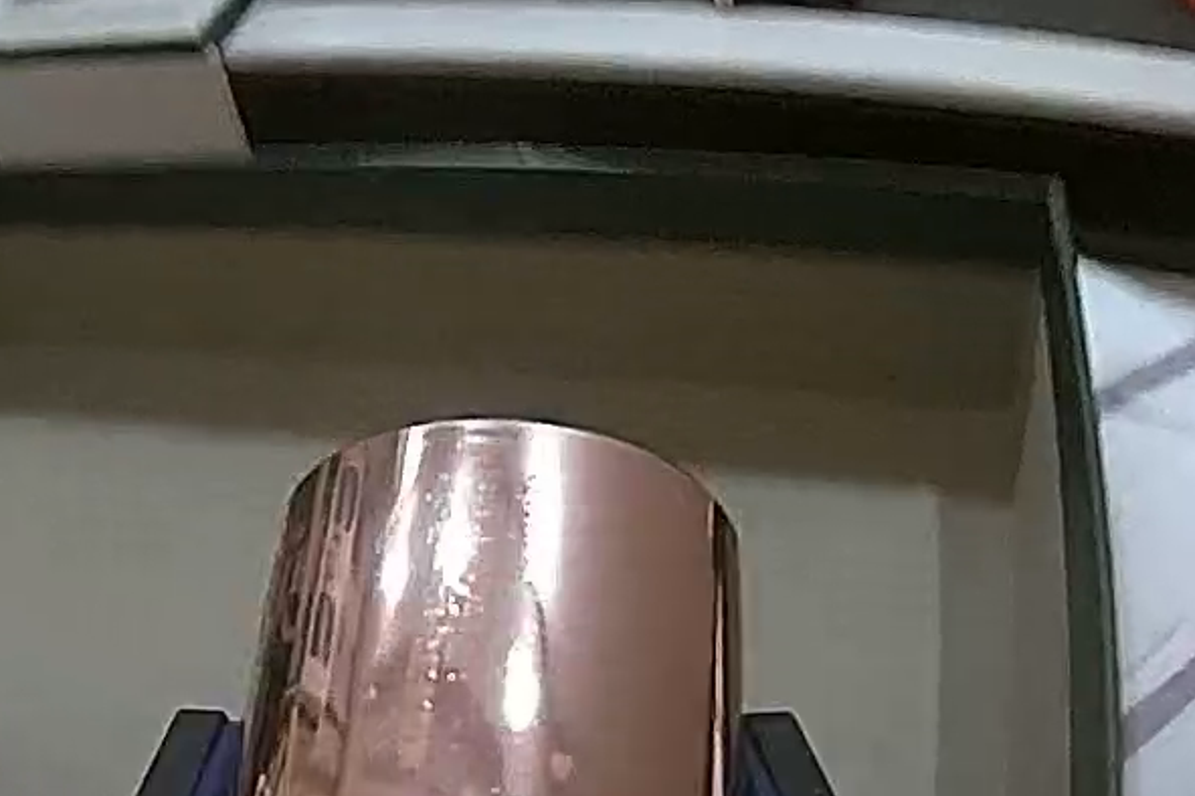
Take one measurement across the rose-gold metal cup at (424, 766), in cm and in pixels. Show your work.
True size: about 4.0 cm
Opposite edges: (245, 755), (725, 786)
Size in pixels = sqrt((725 - 245)^2 + (786 - 755)^2) = 481 px
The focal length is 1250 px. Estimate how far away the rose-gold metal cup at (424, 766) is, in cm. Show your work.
Depth = focal length * true size / size in pixels = 1250 * 4.0 / 481 = 10.4 cm
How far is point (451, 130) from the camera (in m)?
0.985
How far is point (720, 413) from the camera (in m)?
0.242
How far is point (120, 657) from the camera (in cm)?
23.0
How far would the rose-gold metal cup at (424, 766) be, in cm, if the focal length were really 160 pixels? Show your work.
Depth = focal length * true size / size in pixels = 160 * 4.0 / 481 = 1.3 cm
